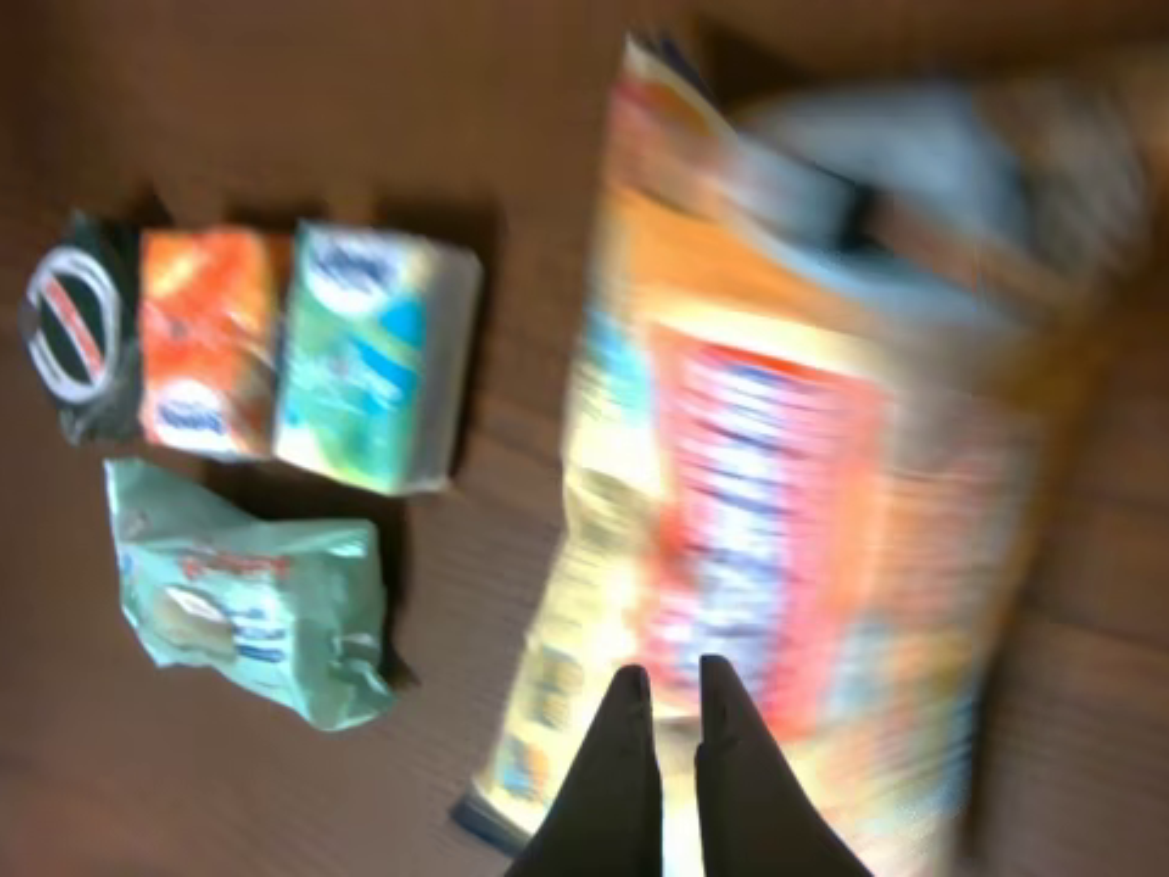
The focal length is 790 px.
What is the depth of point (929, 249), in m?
0.171
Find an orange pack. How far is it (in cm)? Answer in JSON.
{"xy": [208, 269], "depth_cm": 25.5}
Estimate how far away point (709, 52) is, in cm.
21.4
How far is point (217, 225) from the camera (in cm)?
29.1
